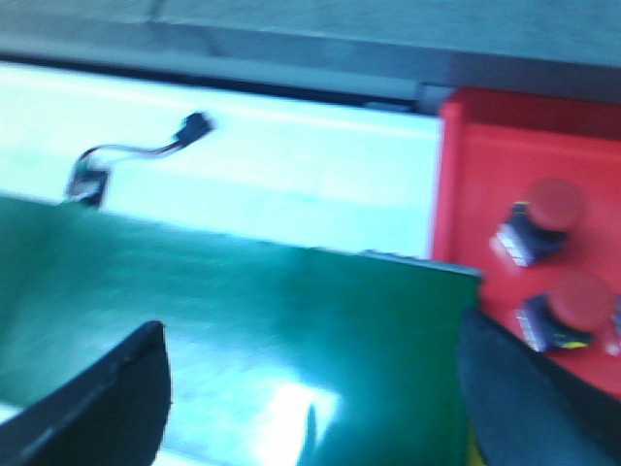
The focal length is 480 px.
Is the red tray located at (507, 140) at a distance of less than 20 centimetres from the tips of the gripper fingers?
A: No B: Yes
A
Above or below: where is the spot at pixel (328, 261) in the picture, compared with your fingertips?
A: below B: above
B
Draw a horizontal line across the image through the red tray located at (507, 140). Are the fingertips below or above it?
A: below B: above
A
